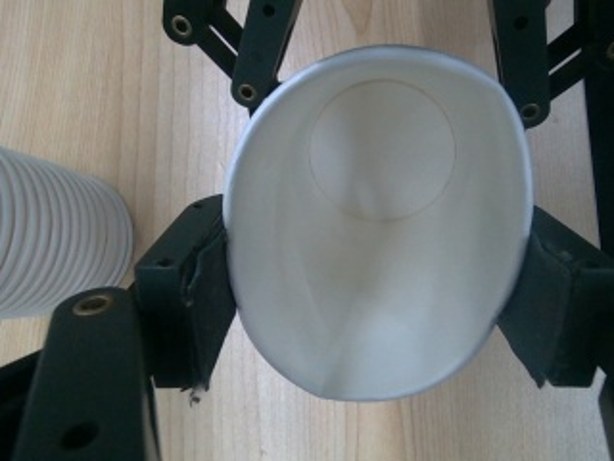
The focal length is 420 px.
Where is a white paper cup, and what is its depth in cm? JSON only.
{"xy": [377, 196], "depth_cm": 12.5}
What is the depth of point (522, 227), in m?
0.085
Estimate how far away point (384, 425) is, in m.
0.185
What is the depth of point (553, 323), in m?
0.076
